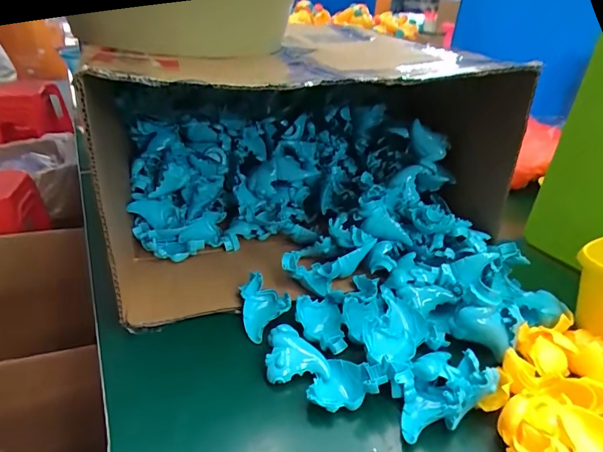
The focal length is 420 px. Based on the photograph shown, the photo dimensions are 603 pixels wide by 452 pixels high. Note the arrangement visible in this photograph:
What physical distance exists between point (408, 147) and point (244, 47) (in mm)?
257

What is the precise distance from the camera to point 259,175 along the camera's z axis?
593mm

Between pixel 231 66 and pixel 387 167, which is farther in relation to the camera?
pixel 387 167

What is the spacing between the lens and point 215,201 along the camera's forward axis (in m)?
0.615

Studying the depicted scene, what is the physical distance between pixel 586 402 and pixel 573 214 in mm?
374

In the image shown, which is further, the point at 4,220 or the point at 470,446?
the point at 4,220

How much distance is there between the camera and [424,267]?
1.573 feet

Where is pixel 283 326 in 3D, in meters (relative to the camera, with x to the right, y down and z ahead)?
(-0.018, 0.099, 0.414)

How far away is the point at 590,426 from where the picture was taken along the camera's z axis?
0.301 meters

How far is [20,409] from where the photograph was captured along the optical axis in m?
0.767

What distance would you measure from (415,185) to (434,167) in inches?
1.35

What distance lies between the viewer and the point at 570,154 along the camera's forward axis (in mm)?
577

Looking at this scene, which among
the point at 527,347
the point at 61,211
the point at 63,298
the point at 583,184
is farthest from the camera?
the point at 61,211

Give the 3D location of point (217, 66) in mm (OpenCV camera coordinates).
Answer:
(-97, -185, 489)

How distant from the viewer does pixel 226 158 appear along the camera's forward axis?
1.983ft

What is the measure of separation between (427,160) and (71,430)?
814mm

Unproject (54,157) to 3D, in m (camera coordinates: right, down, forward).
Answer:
(-1.063, -0.298, 1.821)

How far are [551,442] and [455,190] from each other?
33.7 cm

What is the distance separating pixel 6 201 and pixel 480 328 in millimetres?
1242

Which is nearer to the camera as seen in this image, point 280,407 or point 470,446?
point 470,446

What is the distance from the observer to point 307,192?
62.0cm

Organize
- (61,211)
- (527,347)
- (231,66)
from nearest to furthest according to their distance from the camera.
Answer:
1. (527,347)
2. (231,66)
3. (61,211)

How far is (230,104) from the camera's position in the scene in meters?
0.618
